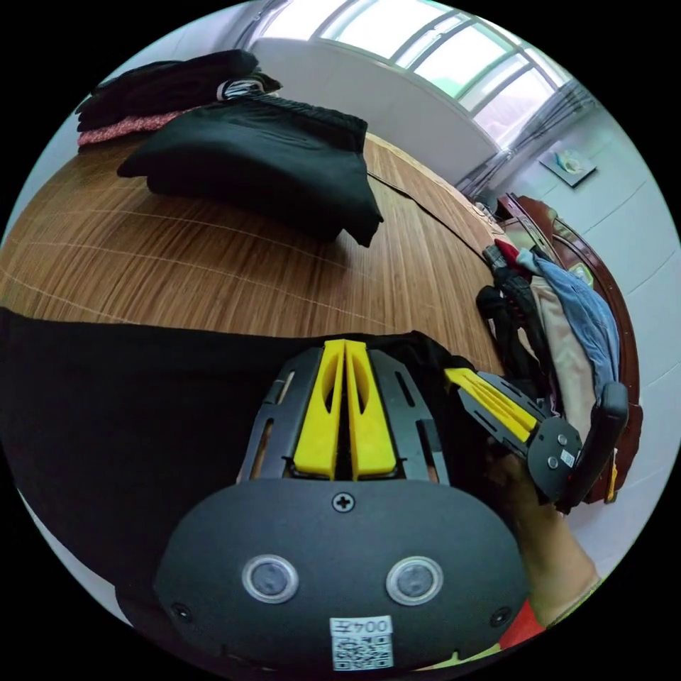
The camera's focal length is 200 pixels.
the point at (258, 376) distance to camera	189 millimetres
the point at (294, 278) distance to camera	275 millimetres
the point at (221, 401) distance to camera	165 millimetres
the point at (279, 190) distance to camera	219 millimetres
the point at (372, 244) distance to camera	386 millimetres
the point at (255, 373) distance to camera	189 millimetres
